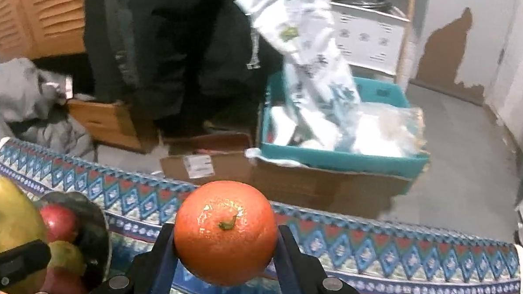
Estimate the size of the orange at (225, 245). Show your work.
Physical size ~ 4.3 cm
Endpoints: (225, 181), (225, 285)
Apparent size = 285 - 181 = 104 px
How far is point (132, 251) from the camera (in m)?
0.342
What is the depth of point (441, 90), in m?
1.233
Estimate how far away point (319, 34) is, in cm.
50.7
